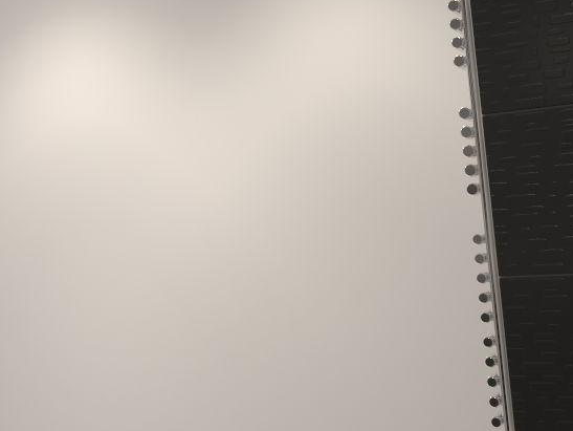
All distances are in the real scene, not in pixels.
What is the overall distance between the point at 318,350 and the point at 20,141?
144 centimetres

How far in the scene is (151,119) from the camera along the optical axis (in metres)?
3.32

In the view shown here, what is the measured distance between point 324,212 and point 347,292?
26 centimetres

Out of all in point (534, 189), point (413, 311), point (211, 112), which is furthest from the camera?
point (211, 112)

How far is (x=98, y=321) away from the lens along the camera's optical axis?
3.44 m

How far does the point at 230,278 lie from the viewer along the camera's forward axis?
3202mm

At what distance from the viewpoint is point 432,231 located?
291 centimetres

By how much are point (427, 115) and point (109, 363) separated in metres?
1.47

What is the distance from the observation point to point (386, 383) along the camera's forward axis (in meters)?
2.98

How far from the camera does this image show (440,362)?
115 inches

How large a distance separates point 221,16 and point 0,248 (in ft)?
4.26

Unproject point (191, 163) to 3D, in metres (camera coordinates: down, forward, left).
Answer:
(-0.18, 3.25, 0.34)

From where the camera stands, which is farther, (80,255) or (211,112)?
(80,255)

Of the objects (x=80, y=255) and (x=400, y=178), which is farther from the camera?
(x=80, y=255)

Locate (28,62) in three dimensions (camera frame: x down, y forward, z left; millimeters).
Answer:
(-597, 3551, 1010)

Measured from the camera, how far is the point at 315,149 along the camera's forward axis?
3.06 metres

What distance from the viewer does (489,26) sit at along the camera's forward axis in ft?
5.33

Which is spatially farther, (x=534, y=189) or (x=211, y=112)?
(x=211, y=112)

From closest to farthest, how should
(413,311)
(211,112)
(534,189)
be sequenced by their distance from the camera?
(534,189) < (413,311) < (211,112)

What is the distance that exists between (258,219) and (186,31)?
72 centimetres

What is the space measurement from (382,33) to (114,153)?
1099 millimetres

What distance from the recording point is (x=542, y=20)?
1588 millimetres

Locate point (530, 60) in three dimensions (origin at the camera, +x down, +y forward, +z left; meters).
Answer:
(-0.27, 1.60, -0.42)
